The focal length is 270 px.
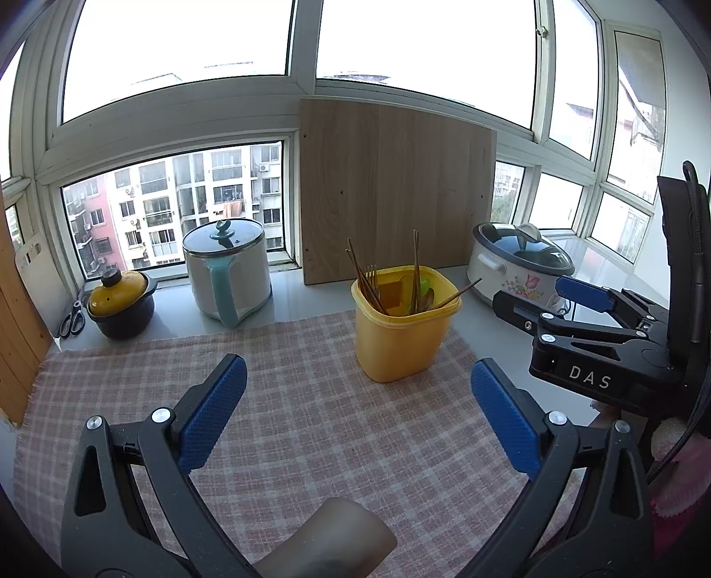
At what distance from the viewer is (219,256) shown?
41.1 centimetres

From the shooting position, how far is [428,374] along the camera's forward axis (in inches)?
16.35

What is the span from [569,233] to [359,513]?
5.456 feet

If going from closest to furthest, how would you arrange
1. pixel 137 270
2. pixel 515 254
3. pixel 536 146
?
pixel 515 254
pixel 137 270
pixel 536 146

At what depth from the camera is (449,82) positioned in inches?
24.34

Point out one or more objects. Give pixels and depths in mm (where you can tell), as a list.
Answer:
- floral rice cooker (520,267): 478 mm
- leaning wooden board (396,191): 600 mm
- yellow plastic bin (402,336): 334 mm
- pink checked cloth (311,409): 348 mm
- small yellow-lidded pot (120,303)

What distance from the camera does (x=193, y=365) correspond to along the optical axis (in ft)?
1.248

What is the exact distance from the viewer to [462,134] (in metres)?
0.597

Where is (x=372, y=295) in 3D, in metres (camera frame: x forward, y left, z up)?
(0.391, -0.022, -0.021)

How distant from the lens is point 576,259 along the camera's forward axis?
0.964m

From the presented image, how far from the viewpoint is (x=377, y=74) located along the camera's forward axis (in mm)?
550

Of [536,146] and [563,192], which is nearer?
[536,146]

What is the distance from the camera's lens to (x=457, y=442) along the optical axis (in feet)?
1.007

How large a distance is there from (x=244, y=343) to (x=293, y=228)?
316mm

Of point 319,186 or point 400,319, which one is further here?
point 319,186

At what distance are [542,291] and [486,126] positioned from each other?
477mm

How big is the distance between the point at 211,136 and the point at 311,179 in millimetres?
237

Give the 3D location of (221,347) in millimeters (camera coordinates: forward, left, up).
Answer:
(427, 234, -115)
